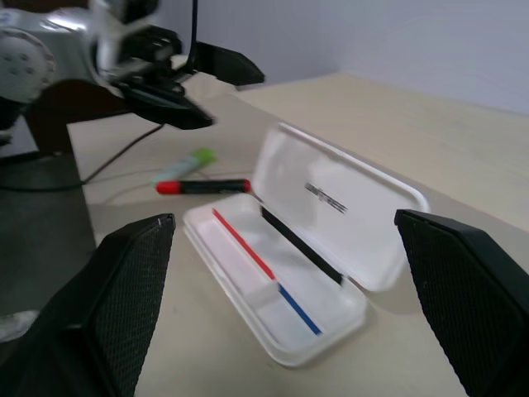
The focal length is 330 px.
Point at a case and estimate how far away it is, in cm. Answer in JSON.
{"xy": [285, 248], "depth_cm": 31.6}
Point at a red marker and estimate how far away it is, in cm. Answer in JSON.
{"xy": [213, 186], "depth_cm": 41.8}
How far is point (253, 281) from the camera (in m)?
0.28
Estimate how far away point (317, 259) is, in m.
0.30
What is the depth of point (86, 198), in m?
0.42
